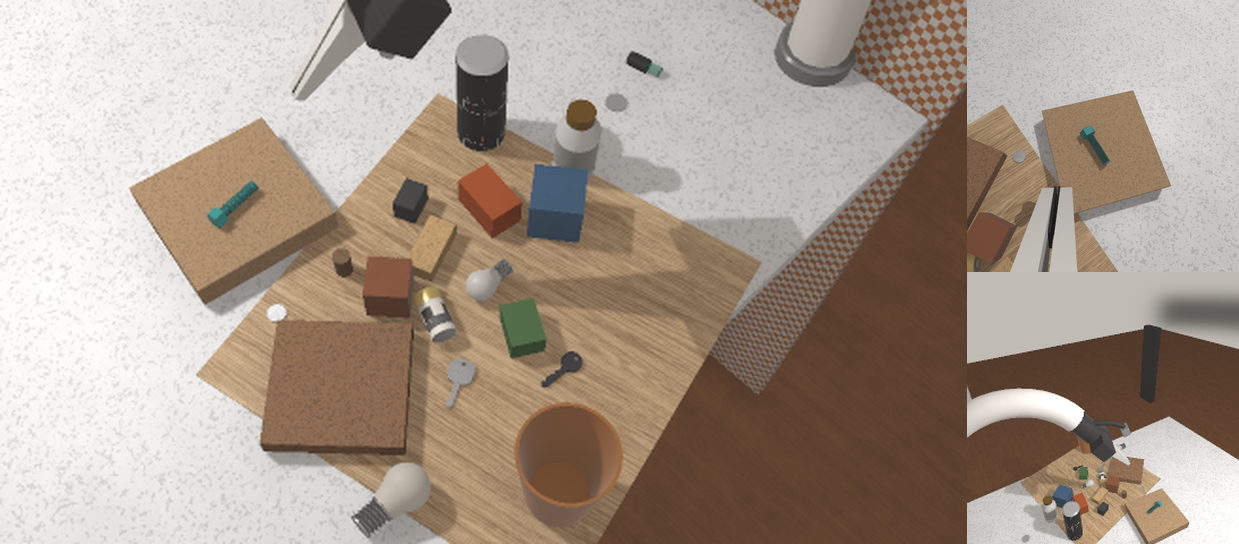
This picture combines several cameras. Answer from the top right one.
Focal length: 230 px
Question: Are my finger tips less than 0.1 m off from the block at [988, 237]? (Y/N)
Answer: N.

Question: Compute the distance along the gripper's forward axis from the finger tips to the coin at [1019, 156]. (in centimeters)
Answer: Around 21.8 cm.

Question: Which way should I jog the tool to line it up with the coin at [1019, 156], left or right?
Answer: Left.

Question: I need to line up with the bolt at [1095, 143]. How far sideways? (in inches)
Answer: Right by 1.5 in.

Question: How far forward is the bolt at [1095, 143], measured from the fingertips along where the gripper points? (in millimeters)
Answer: Around 192 mm.

